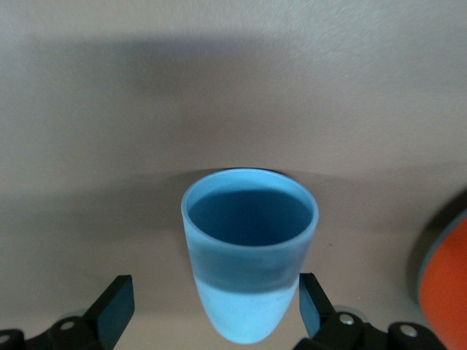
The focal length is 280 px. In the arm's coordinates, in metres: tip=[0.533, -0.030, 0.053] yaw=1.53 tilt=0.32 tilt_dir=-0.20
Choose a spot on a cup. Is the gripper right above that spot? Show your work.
Cup: at (250, 219)
Where the gripper would land: (216, 278)
Gap right in the image ≈ 0.020 m
Gap up in the image ≈ 0.013 m
Image right, in the arm's axes = (cos(yaw), sin(yaw)) = (cos(1.53), sin(1.53)) = (0.041, 0.999)
Image up, in the arm's axes = (-sin(yaw), cos(yaw)) = (-0.999, 0.041)
Move = gap right * image right + gap up * image up = 0.020 * (0.041, 0.999) + 0.013 * (-0.999, 0.041) = (-0.012, 0.021) m
Goal = tip + move = (0.533, -0.030) + (-0.012, 0.021) = (0.521, -0.009) m
Distance to move = sqrt((-0.012)^2 + 0.021^2) = 0.024 m
Lined up (within 0.02 m)? 0.024 >= 0.02, so no
